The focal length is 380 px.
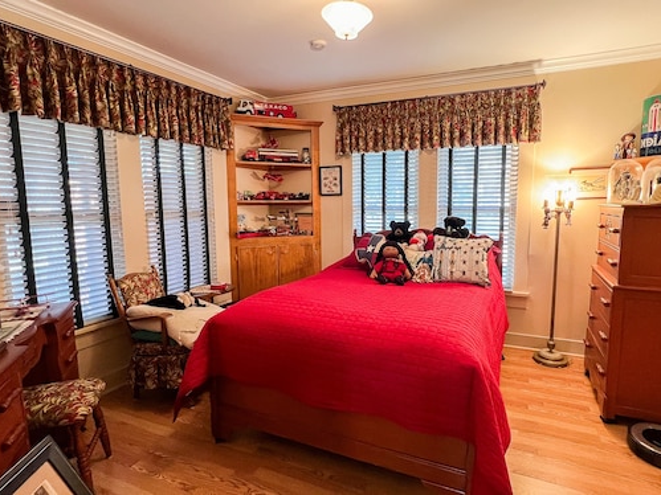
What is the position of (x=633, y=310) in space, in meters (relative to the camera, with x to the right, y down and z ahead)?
(1.85, 0.38, 2.14)

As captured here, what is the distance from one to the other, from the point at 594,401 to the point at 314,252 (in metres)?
2.95

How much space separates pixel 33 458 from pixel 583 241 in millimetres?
3764

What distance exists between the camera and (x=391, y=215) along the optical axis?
13.2 feet

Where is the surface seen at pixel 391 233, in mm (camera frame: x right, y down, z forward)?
(573, -130, 3448)

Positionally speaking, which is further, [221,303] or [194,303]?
[221,303]

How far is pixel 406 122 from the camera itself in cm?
377

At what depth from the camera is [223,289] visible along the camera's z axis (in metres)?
3.61

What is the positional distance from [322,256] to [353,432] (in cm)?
268

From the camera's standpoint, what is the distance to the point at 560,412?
95.6 inches

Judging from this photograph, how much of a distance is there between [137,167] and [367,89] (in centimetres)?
231

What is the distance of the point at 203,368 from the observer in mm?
2200

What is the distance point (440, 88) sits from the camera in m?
3.62

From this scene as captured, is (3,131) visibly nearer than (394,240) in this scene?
Yes

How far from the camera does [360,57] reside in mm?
3170

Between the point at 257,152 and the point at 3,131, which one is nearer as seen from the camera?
the point at 3,131

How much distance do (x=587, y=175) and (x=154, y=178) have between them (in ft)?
12.3

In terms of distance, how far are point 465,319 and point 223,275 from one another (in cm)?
283

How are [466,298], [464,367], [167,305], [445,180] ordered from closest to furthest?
[464,367] → [466,298] → [167,305] → [445,180]

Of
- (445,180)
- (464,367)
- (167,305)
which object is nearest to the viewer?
(464,367)

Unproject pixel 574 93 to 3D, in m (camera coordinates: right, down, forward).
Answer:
(2.13, -1.35, 3.11)

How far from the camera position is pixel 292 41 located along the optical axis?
290 cm

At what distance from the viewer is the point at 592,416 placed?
2359mm
